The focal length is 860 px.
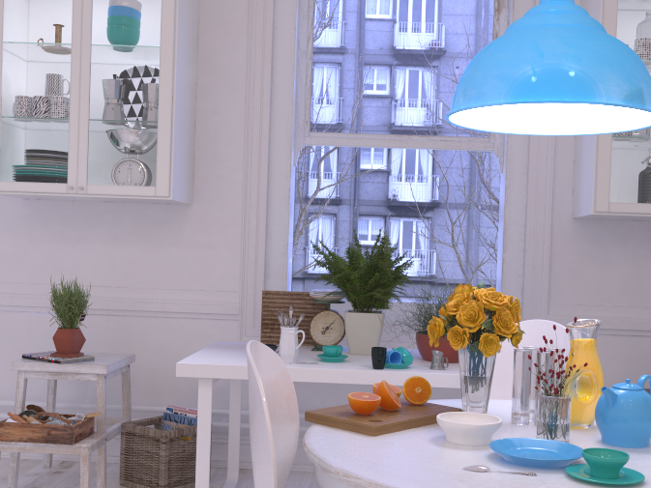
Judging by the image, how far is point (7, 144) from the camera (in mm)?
3778

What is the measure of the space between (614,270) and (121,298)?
2337 millimetres

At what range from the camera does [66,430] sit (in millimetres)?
3338

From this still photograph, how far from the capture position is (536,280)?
3992 mm

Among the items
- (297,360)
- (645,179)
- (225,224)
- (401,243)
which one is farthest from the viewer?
(401,243)

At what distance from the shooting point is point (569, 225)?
157 inches

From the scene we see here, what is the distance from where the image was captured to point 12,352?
4.18 meters

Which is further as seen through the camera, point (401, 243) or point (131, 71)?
point (401, 243)

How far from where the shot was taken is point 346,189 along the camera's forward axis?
7413 mm

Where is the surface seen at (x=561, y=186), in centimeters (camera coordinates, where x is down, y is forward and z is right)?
(-27, 399, 111)

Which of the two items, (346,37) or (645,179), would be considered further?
(346,37)

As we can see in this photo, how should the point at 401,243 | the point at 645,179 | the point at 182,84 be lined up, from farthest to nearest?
the point at 401,243
the point at 182,84
the point at 645,179

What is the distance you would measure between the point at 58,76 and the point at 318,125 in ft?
3.99

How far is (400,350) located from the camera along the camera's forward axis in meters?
3.15

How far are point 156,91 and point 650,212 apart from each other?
2.17 m

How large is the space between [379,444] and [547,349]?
56 cm

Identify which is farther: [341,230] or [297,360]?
[341,230]

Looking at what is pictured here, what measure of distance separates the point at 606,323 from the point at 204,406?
1.95m

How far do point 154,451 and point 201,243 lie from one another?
103 centimetres

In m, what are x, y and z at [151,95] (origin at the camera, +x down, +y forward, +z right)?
(-0.64, 3.73, -0.75)

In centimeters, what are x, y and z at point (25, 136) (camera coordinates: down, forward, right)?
(-46, 377, -129)

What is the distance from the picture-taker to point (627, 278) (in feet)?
13.0

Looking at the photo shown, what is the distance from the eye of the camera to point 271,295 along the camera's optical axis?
377cm
